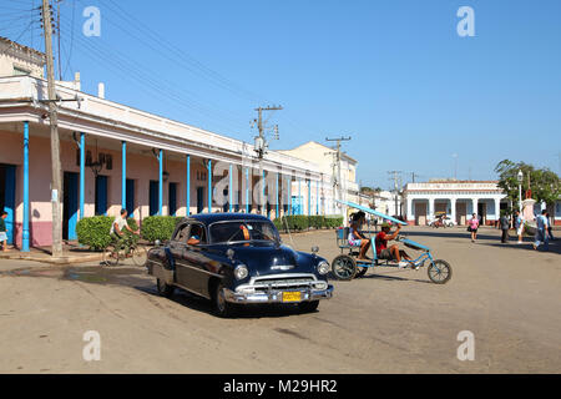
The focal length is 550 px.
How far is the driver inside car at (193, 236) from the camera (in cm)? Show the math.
Edge pixels: (197, 225), (192, 245)
Real size ~ 36.3 cm
Size in the image = sqrt((197 - 192)**2 + (245 - 225)**2) = 21 px
Distance = focal length * real size / size in the image = 550 * 36.3 / 21 = 950.7 cm
